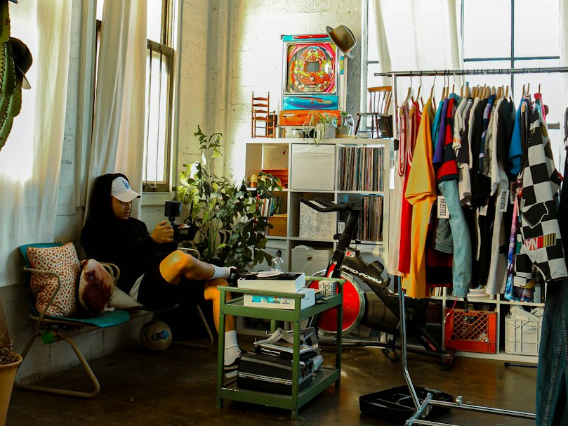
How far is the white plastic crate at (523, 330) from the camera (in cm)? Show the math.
Edge pixels: (523, 306), (523, 355)
Actual span: about 36.4 cm
Span in the image = 355 - 306 = 49 px
Focal length: about 740 px
Distance from the camera = focal length * actual span / span in the image = 740 * 36.4 / 49 = 549.7 cm
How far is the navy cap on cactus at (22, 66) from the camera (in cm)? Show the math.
Edge pixels: (18, 38), (27, 89)
Actual span: about 25.8 cm
Span in the image = sqrt((27 - 18)^2 + (89 - 38)^2) = 52 px
Distance from the camera = focal length * actual span / span in the image = 740 * 25.8 / 52 = 367.2 cm
